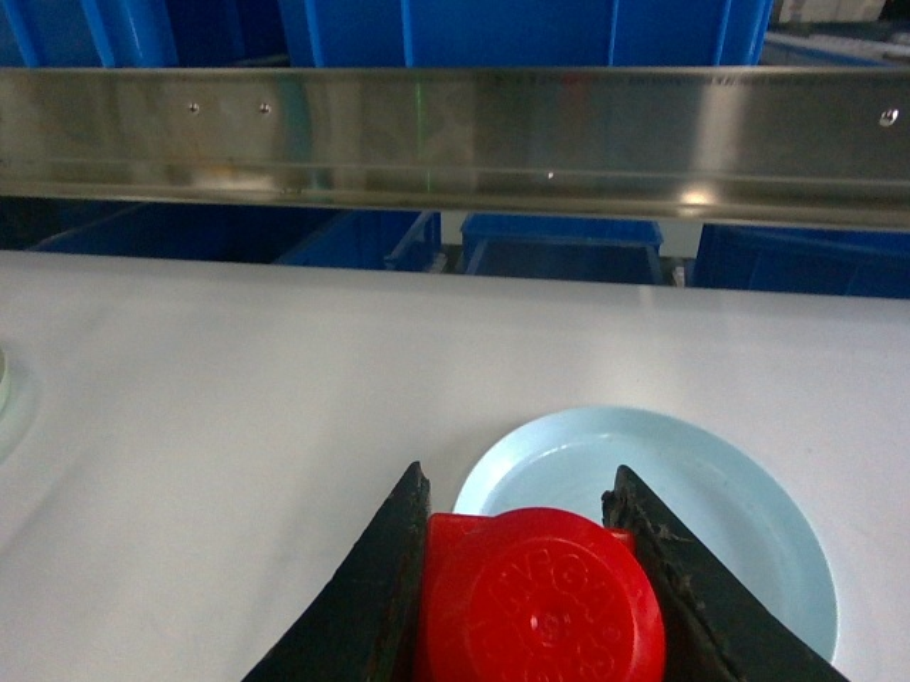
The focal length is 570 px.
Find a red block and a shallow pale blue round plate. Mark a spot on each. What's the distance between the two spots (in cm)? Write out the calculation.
Red block: at (539, 605), depth: about 6.8 cm
Shallow pale blue round plate: at (741, 496), depth: about 31.1 cm
Gap in the image plane: about 15.0 cm
Depth gap = 31.1 - 6.8 = 24.3 cm
Straight-line distance = sqrt(gap in the image plane^2 + depth gap^2) = sqrt(15.0^2 + 24.3^2) = 28.6 cm
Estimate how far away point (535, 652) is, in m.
0.065
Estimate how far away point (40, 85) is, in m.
0.420
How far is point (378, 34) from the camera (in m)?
0.372
